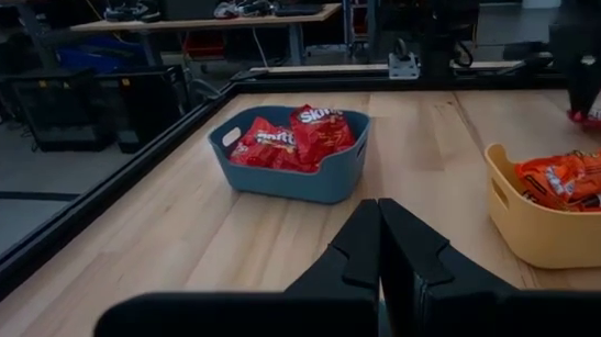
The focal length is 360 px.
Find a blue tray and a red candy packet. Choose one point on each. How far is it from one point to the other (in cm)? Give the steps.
Blue tray: pixel (326, 186), depth ~ 32.8 cm
Red candy packet: pixel (319, 124), depth ~ 34.9 cm
Gap in the image plane ~ 5.9 cm
Depth gap = 34.9 - 32.8 = 2.1 cm
Straight-line distance = sqrt(gap in the image plane**2 + depth gap**2) = sqrt(5.9**2 + 2.1**2) = 6.3 cm
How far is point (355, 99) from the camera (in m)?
0.601
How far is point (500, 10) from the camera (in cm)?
516.4
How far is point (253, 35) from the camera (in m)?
2.670
